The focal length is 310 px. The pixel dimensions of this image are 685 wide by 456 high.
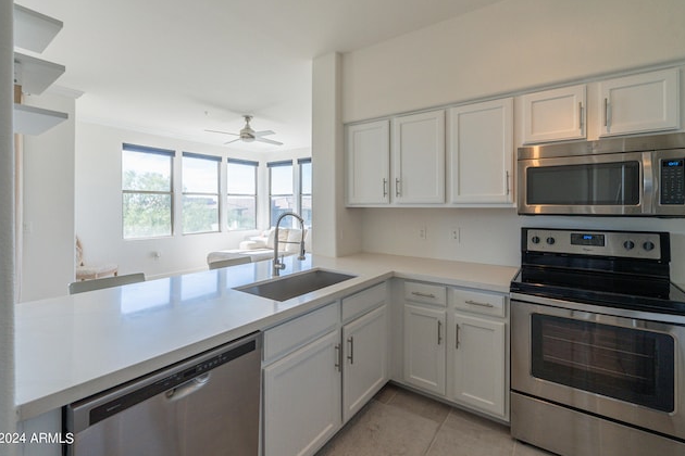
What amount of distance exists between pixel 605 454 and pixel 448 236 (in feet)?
5.07

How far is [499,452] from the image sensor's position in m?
1.71

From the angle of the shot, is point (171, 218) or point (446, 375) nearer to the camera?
point (446, 375)

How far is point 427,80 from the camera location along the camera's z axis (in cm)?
234

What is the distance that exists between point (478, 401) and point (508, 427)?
0.75ft

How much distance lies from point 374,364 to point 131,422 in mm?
1462

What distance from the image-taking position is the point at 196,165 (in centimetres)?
645

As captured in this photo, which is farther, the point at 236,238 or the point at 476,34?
the point at 236,238

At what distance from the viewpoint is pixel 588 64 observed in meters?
1.78

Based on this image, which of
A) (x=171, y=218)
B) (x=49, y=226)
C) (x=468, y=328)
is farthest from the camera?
(x=171, y=218)

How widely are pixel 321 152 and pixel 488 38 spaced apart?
1506mm

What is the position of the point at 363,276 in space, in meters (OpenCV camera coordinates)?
(0.14, 0.31, 2.00)

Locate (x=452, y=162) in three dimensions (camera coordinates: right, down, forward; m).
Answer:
(0.80, -0.47, 2.24)

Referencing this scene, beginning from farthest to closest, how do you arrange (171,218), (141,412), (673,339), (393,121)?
(171,218) > (393,121) > (673,339) > (141,412)

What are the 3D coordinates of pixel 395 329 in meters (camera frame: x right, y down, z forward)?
(0.38, 0.72, 2.22)

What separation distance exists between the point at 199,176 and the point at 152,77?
3351 millimetres

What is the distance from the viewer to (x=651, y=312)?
4.61 ft

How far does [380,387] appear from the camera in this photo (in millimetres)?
2103

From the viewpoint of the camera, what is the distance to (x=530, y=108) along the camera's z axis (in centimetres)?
194

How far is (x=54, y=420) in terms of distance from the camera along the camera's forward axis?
2.54 ft

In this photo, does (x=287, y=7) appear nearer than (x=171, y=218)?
Yes

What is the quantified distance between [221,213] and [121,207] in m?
1.91

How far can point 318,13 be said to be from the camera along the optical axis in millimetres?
2185
